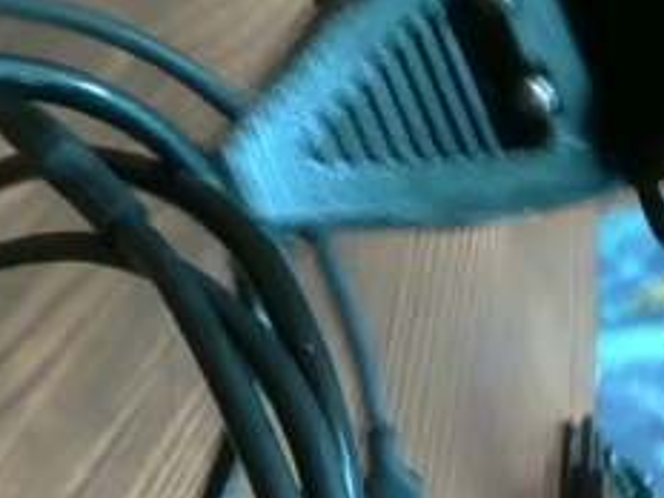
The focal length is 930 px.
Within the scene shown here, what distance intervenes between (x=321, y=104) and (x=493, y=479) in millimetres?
351

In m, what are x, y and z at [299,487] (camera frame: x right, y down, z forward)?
(-0.003, 0.021, 0.082)

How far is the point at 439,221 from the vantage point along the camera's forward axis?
17.2 cm

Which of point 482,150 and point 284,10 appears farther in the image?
point 284,10

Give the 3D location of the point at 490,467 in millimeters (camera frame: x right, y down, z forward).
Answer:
(81, 112, 471)

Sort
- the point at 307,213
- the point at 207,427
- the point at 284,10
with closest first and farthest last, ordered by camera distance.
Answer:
the point at 307,213, the point at 207,427, the point at 284,10

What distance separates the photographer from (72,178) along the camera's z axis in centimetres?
9.4

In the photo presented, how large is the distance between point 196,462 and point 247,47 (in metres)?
0.18

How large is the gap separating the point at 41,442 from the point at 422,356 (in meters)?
0.24

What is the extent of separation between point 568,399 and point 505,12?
500mm

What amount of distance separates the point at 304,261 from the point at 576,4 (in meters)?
0.20

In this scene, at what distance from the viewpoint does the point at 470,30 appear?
172 millimetres

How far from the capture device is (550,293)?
2.207 feet

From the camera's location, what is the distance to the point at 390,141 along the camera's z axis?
0.540ft

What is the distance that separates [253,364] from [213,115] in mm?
252

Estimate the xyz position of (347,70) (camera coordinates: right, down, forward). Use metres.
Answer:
(0.003, -0.030, 0.161)

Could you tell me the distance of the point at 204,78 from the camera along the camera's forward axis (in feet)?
1.04

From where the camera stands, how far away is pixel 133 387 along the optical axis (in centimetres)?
25.5

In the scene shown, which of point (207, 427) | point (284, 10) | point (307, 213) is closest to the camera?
point (307, 213)

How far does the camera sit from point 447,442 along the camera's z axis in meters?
0.43

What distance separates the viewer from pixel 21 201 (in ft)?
0.78
